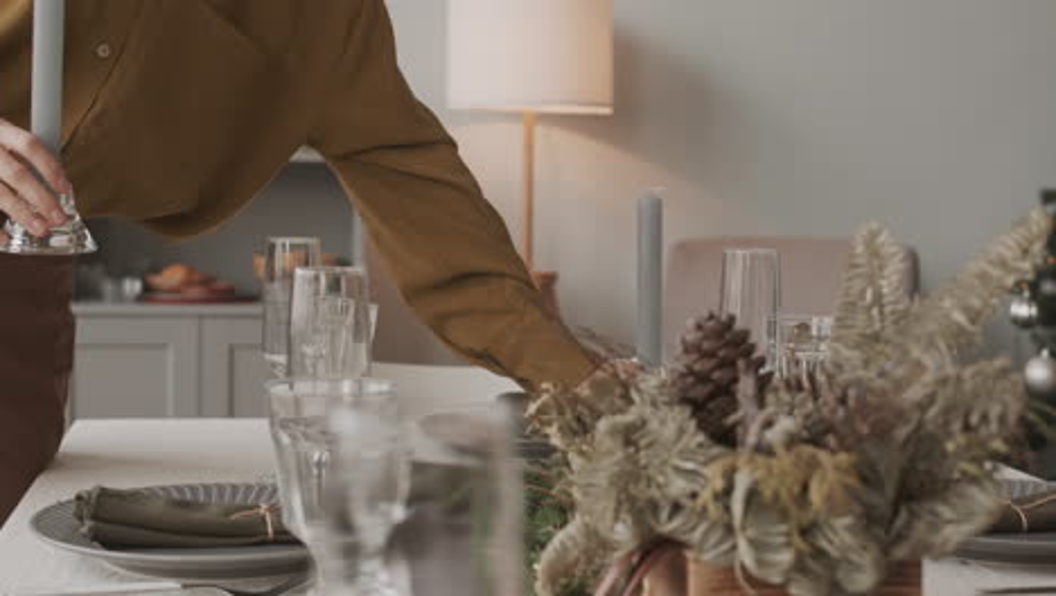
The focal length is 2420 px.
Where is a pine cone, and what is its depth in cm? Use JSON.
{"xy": [714, 373], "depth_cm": 179.1}
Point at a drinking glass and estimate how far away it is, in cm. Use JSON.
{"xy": [283, 292], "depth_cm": 298.6}
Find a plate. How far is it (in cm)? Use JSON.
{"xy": [181, 558], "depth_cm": 220.2}
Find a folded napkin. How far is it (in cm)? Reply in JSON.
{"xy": [174, 522], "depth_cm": 230.1}
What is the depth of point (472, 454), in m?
1.578
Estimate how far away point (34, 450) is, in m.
2.980
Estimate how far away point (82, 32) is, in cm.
299.7
